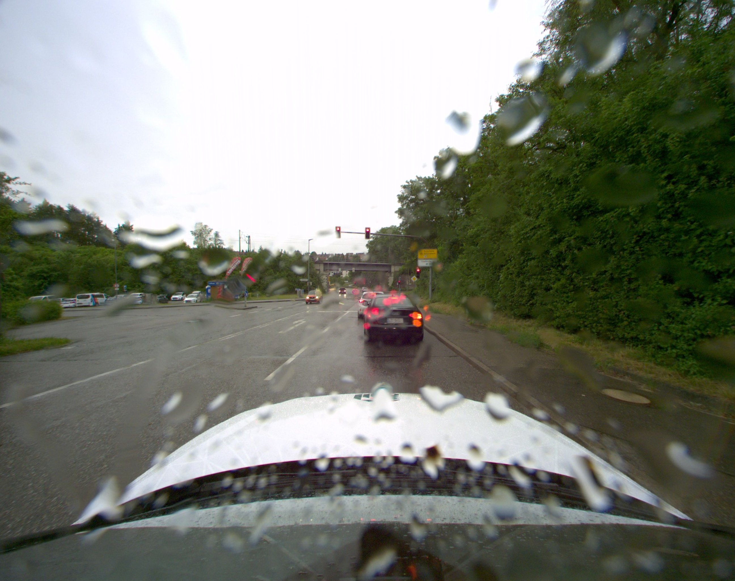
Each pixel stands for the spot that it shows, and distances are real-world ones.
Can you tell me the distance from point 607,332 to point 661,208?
2.72m

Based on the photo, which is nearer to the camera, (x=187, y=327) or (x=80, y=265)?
(x=187, y=327)

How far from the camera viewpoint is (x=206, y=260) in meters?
63.5

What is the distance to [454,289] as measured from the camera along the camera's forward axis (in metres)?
19.2

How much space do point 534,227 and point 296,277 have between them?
61.7 meters

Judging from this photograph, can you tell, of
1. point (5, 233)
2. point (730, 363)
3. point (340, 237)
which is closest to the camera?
point (730, 363)

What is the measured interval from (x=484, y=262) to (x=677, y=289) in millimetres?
8120

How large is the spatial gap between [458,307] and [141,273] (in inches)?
2592

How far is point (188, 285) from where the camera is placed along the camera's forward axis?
55983 mm

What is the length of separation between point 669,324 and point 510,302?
568cm

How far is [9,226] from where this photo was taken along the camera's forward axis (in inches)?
281

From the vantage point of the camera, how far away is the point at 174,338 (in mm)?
9275

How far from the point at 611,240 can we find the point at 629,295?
1162 mm

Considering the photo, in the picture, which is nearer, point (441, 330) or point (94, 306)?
point (441, 330)

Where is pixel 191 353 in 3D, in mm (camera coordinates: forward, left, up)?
(6869, 4516, -1581)

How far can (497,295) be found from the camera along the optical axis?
11.6m

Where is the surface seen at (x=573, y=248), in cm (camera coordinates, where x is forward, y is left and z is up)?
(695, -507, 100)

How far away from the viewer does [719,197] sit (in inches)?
160

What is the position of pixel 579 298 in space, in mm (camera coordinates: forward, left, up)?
(6965, -5247, -248)

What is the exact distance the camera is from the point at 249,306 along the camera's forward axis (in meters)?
28.6

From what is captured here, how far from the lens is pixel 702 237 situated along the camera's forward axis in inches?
174

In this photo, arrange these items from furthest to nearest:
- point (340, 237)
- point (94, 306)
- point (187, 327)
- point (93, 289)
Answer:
point (93, 289), point (94, 306), point (340, 237), point (187, 327)

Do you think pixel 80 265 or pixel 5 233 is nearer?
pixel 5 233
